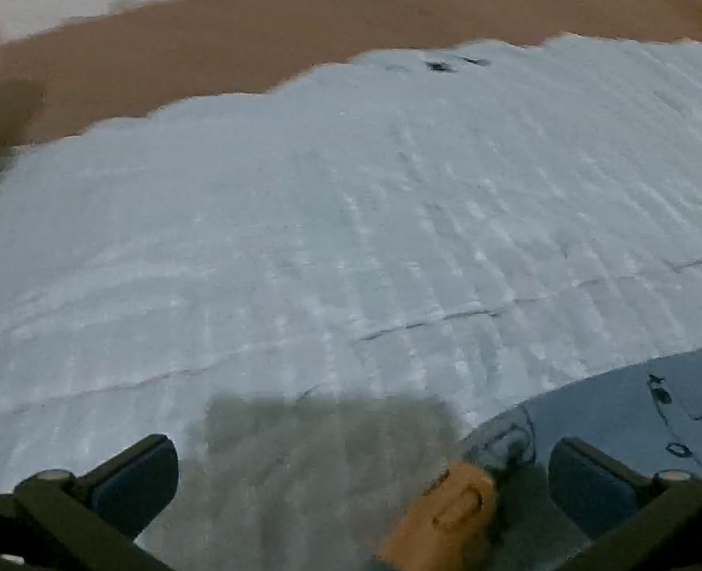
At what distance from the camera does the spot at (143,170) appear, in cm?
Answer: 38.1
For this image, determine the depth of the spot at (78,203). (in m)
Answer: 0.360
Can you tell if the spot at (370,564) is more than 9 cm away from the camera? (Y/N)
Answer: Y.
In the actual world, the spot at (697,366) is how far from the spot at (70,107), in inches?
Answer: 28.7
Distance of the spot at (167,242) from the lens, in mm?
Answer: 316
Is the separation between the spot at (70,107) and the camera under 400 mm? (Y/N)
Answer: N.
